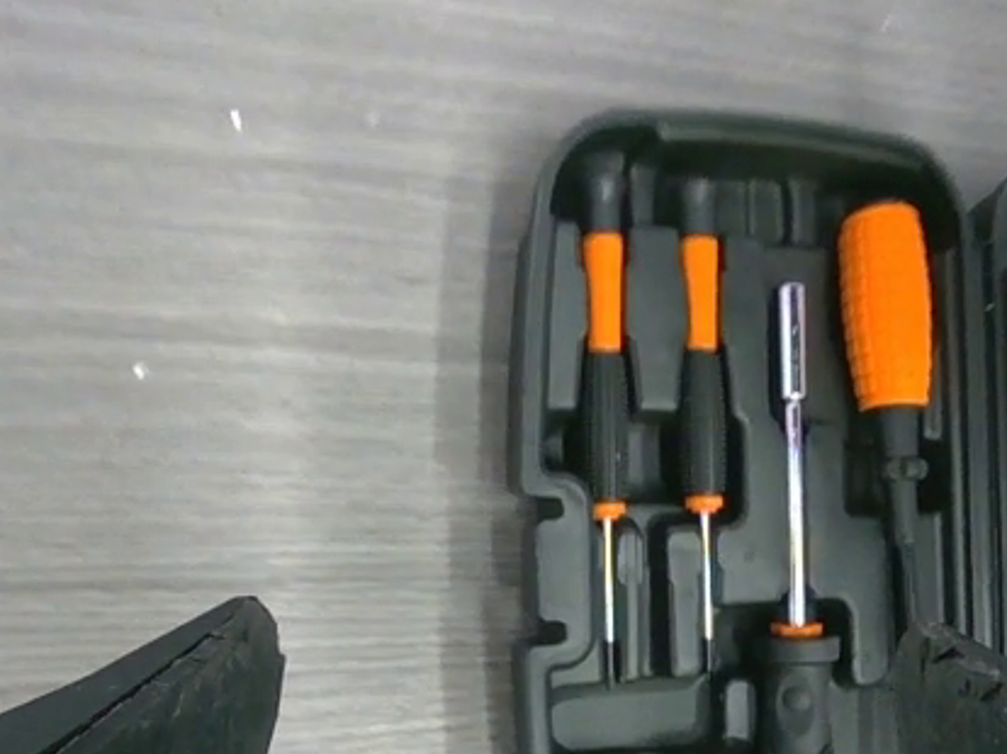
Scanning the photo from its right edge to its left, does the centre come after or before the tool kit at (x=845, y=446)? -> after
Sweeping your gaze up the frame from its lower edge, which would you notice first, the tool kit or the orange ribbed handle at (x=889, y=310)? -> the tool kit
